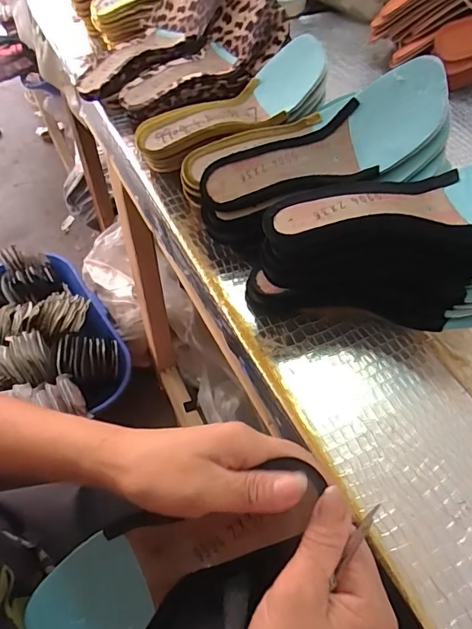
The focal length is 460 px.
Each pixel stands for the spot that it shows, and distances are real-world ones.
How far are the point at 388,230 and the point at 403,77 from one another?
161mm

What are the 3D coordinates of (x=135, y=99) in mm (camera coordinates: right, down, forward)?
(-120, -258, 546)

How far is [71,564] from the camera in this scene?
315 mm

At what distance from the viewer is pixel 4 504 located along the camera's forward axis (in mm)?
436

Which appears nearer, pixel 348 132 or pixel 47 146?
pixel 348 132

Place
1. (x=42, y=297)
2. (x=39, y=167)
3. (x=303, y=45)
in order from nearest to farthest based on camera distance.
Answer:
(x=303, y=45) < (x=42, y=297) < (x=39, y=167)

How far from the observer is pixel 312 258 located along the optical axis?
37.5cm

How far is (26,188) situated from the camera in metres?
1.601

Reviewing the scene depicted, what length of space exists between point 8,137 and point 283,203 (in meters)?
1.745

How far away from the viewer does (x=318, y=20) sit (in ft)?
2.486

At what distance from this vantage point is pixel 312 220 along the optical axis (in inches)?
14.07

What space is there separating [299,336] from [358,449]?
4.40 inches

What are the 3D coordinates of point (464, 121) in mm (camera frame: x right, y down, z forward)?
(299, -253, 598)

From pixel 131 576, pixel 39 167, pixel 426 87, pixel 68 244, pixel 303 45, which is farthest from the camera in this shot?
pixel 39 167

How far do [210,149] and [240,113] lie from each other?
76 mm

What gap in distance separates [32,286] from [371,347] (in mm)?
906

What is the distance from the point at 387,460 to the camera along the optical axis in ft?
1.112

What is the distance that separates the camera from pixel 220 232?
0.440 m

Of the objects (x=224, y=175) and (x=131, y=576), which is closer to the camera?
(x=131, y=576)

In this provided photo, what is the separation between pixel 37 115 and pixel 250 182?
172.3 centimetres

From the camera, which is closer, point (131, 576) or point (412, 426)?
point (131, 576)

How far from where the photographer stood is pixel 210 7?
59.2 centimetres

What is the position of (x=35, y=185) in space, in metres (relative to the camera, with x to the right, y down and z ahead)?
(-0.705, -0.453, 1.605)
